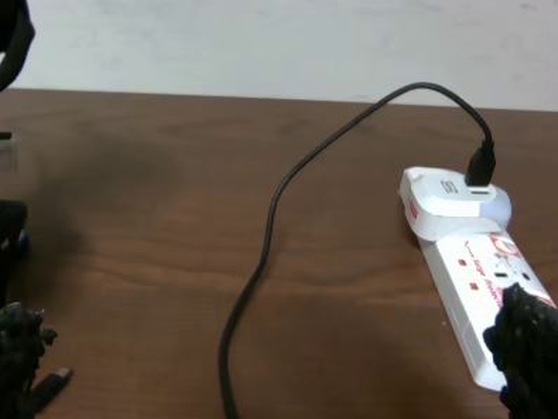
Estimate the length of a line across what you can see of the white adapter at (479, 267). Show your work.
True span: about 6.5 cm
Edge pixels: (436, 286), (518, 252)
Span in the image = sqrt((518 - 436)^2 + (286 - 252)^2) = 89 px
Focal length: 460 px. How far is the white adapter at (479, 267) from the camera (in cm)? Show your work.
Depth = focal length * true span / span in the image = 460 * 6.5 / 89 = 33.6 cm
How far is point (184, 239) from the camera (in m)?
0.372
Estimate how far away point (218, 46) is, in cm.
58.1
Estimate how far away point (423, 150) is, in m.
0.508
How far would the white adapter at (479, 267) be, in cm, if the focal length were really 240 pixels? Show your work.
Depth = focal length * true span / span in the image = 240 * 6.5 / 89 = 17.5 cm
